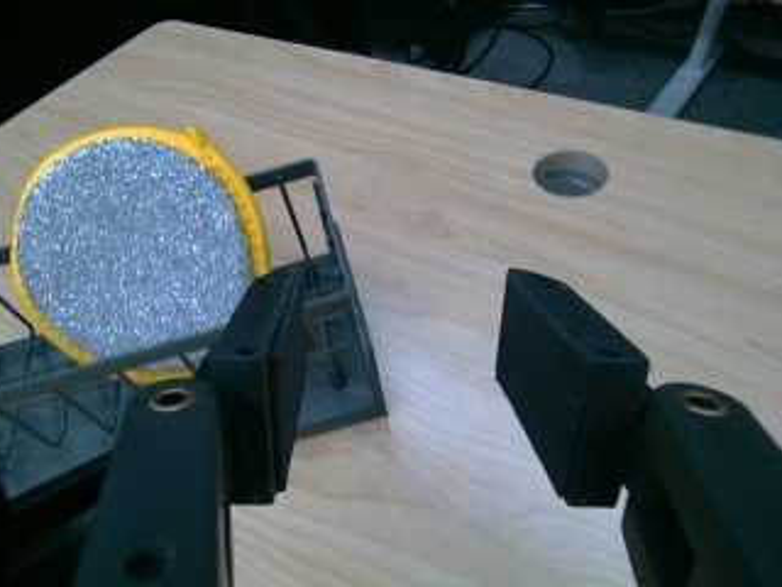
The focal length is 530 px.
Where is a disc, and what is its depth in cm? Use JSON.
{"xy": [130, 250], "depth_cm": 23.7}
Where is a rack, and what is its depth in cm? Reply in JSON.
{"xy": [353, 397], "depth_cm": 27.4}
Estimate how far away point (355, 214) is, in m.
0.383
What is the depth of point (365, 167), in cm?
41.3
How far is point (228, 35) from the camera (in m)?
0.601
